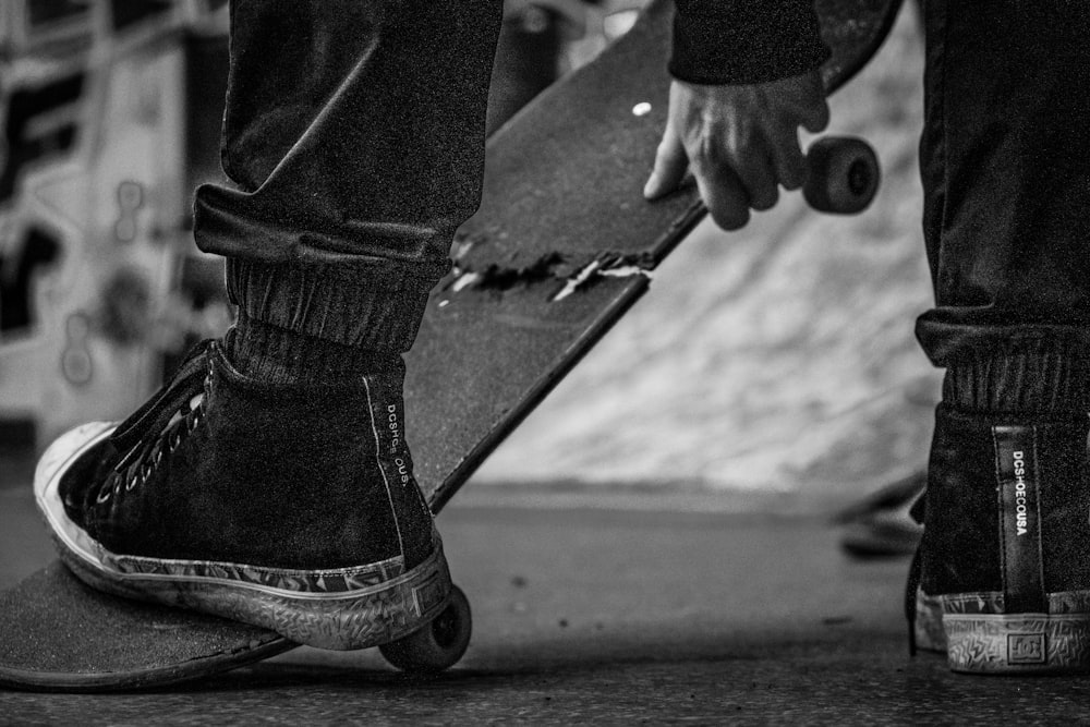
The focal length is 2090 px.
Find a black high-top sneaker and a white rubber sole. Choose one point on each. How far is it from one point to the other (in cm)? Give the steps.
Black high-top sneaker: pixel (253, 505), depth ≈ 140.1 cm
White rubber sole: pixel (250, 585), depth ≈ 140.4 cm
Difference in the image plane ≈ 5.5 cm
Depth difference = 140.4 - 140.1 = 0.3 cm
Straight-line distance = √(difference in the image plane² + depth difference²) = √(5.5² + 0.3²) = 5.5 cm
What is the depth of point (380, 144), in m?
1.37
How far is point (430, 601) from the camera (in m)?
1.43
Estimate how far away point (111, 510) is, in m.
1.45
